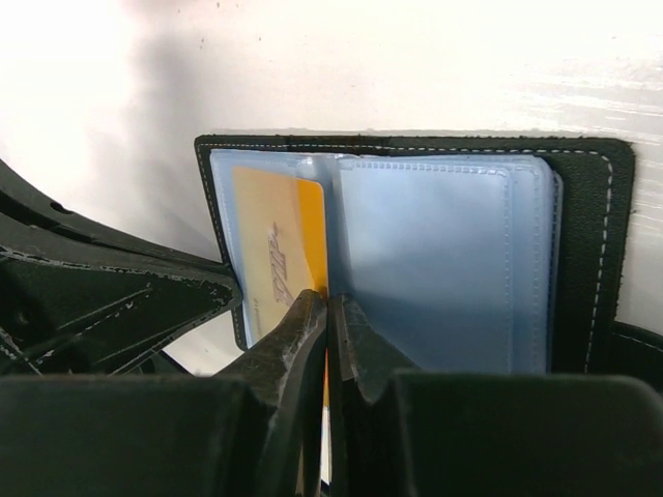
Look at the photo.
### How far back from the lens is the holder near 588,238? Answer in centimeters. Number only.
9.8

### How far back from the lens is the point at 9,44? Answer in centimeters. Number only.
34.7

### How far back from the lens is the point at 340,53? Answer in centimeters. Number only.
13.2

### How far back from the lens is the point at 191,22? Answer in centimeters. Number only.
17.8

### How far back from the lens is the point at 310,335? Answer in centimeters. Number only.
10.4

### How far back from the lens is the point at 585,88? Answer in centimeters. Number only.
9.2

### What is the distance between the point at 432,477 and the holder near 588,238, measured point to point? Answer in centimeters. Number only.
8.4

